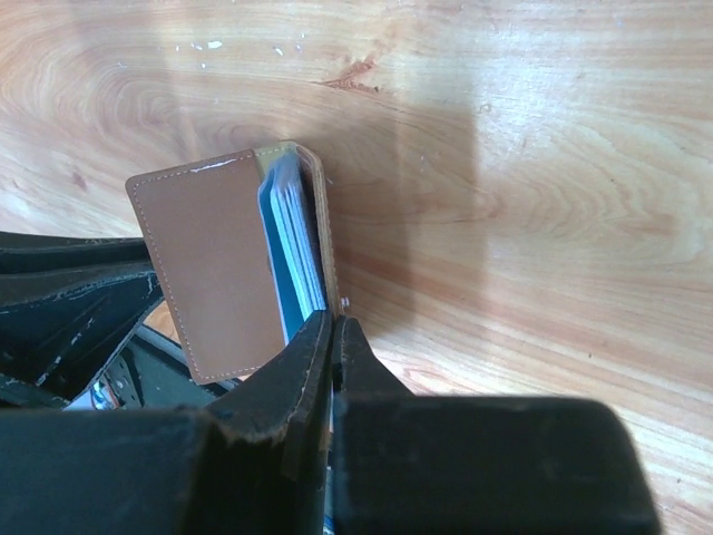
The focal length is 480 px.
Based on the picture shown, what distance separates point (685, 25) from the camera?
4.45 inches

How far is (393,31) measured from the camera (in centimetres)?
15.6

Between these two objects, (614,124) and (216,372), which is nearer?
(614,124)

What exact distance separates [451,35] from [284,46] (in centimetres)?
7.1

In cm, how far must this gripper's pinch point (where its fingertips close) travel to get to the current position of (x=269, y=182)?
5.2

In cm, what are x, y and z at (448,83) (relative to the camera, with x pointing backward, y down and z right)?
(-15.3, -5.9, 3.0)

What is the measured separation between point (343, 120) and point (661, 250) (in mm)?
116

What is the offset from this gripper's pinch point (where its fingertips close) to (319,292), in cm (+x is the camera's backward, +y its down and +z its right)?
(-0.6, -0.9, -0.5)

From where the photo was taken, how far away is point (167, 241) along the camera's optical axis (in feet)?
0.687

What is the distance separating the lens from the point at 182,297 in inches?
8.55

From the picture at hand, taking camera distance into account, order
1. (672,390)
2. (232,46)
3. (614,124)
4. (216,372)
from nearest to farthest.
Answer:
1. (614,124)
2. (672,390)
3. (232,46)
4. (216,372)

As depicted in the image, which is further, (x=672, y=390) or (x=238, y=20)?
(x=238, y=20)

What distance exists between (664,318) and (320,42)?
14.8cm

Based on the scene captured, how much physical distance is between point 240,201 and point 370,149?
0.201 feet

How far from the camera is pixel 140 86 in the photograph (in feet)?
0.819

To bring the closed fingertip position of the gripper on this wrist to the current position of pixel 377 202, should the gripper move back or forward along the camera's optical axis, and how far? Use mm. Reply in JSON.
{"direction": "forward", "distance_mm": 42}

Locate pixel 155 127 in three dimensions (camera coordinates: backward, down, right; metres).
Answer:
(-0.258, -0.076, -0.109)

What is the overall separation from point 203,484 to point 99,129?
1.025ft

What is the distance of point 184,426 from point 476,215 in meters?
0.147

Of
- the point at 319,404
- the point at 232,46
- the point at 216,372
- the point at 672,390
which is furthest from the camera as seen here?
the point at 216,372

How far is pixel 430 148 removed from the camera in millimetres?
167

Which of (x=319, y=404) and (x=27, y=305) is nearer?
(x=319, y=404)

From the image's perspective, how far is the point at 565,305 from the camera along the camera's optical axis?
163 millimetres

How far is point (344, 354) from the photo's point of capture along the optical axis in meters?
0.103

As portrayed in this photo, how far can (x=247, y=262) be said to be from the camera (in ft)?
0.695

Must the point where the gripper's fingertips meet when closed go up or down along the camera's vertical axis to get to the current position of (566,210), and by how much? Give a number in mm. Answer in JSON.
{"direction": "up", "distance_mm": 35}

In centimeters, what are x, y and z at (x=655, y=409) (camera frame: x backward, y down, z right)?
(-16.0, 4.8, 10.0)
